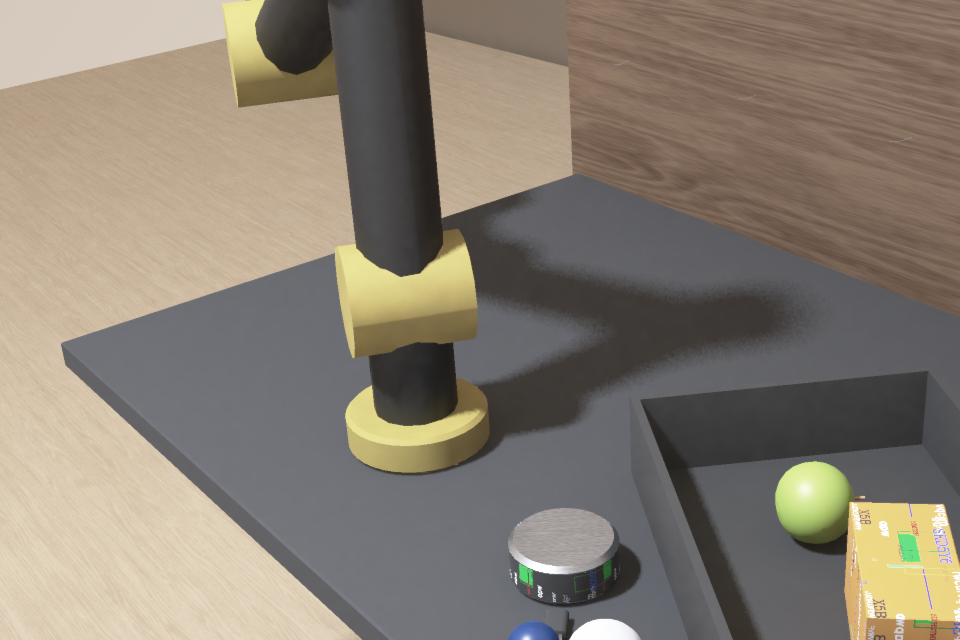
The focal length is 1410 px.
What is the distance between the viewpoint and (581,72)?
1815 mm

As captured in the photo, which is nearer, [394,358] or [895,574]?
[895,574]

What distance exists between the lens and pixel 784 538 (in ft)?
3.637

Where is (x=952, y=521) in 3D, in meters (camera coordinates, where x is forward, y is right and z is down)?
(1.114, 0.373, 0.159)

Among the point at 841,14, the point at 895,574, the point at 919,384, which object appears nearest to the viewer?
the point at 895,574

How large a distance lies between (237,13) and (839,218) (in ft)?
2.213

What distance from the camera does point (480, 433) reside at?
1.253m

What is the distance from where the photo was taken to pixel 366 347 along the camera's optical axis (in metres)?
1.193

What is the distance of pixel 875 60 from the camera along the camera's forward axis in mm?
1423

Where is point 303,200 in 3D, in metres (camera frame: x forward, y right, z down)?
(3.822, -0.478, -0.323)

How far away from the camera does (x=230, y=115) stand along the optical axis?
14.978ft

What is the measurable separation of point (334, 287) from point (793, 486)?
68.5 cm

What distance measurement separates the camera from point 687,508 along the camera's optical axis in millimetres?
1155

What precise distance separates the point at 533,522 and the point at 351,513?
0.575 feet

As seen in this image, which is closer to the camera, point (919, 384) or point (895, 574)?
point (895, 574)

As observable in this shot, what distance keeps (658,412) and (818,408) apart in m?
0.137

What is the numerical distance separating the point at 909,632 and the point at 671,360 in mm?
531

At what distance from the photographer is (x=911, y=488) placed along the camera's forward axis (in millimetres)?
1160

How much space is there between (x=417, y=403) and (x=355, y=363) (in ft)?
0.705

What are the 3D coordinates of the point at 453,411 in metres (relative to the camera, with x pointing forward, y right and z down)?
(1.259, -0.024, 0.082)

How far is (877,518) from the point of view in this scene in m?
0.988

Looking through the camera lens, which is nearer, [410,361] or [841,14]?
[410,361]

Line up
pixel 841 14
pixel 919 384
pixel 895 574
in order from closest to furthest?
pixel 895 574
pixel 919 384
pixel 841 14
